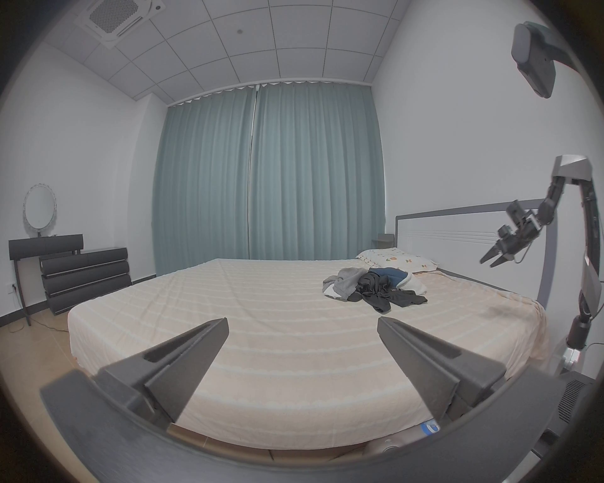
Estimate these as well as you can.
From this vantage point, how far off is the surface at (279, 113)? Answer: 71.6 inches
If you measured straight from the surface at (406, 140) to the surface at (282, 300) with a ruler, what would you get? Answer: 71.1 inches
Can you tell how far the surface at (406, 140) is from the camera? Answer: 51.0 inches
Work out how far the surface at (254, 368) is from the camera's viewpoint. Answer: 12.1 inches
Depth check: which is nearer the camera, the surface at (229, 280) or the surface at (282, 300)? Answer: The surface at (282, 300)
Which is the more distant of the surface at (364, 298) and the surface at (406, 154)? Answer: The surface at (406, 154)
